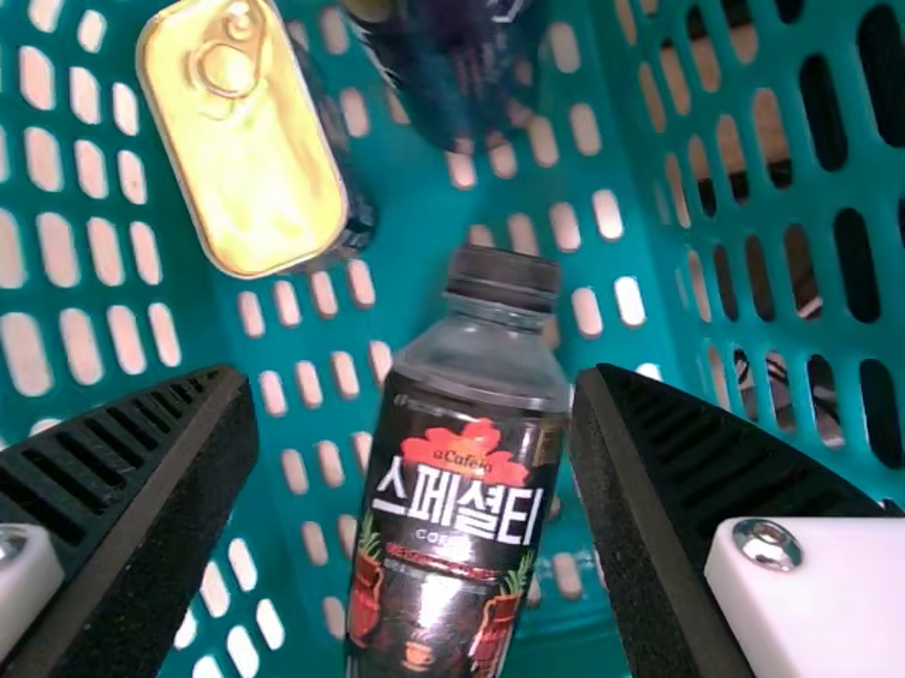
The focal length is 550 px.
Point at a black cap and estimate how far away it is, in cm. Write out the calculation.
Location: (498, 276)
Edge pixels: (451, 267), (558, 289)
Apparent span = sqrt((558 - 451)^2 + (289 - 267)^2) = 109 px
Physical span ≈ 3.8 cm
Distance = focal length * physical span / apparent span = 550 * 3.8 / 109 = 19.2 cm
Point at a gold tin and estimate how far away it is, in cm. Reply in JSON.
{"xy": [236, 112], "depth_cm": 19.4}
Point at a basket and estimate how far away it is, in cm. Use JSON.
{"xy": [704, 173], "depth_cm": 17.1}
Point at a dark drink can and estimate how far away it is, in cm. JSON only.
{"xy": [457, 60], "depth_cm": 13.7}
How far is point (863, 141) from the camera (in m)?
0.11
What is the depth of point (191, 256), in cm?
24.2
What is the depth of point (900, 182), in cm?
10.3
